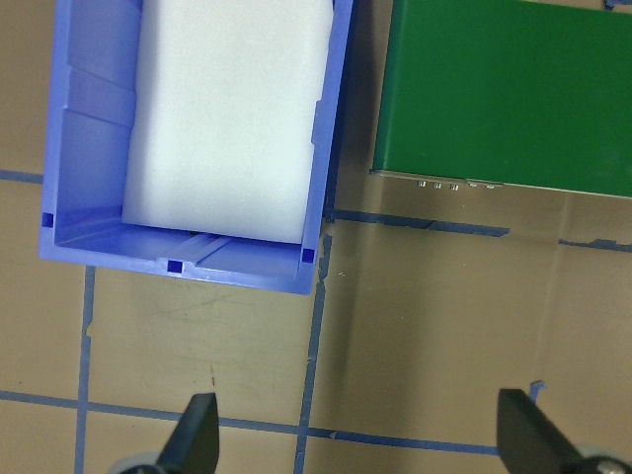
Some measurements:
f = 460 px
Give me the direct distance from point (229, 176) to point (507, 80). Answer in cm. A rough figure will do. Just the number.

26

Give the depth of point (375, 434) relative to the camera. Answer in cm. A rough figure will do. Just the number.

50

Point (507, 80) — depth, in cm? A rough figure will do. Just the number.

38

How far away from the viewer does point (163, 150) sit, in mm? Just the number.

426

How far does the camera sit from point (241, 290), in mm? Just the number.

477

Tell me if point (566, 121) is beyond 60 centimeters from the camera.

no

